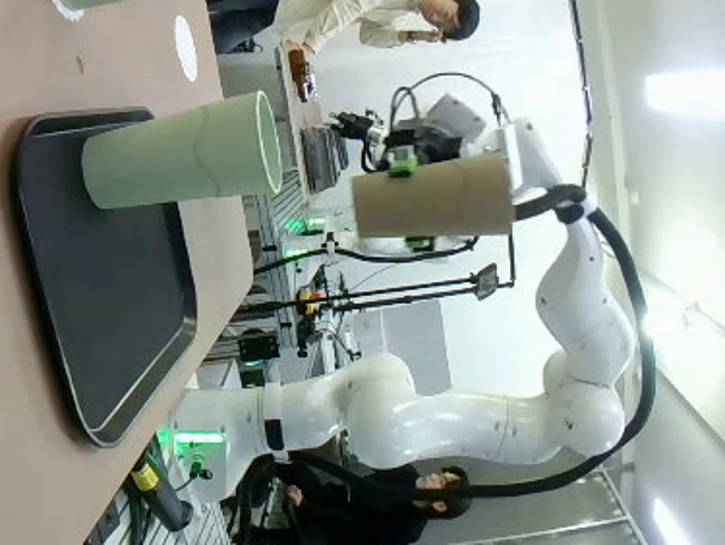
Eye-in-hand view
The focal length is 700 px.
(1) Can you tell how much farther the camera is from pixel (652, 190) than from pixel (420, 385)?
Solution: 1.12m
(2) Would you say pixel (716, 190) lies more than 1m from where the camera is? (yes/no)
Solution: yes
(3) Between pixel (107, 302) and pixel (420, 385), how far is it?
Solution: 2.10m
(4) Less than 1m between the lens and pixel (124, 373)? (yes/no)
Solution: yes
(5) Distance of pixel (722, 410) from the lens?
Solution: 3.11m
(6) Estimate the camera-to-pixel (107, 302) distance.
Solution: 0.57m
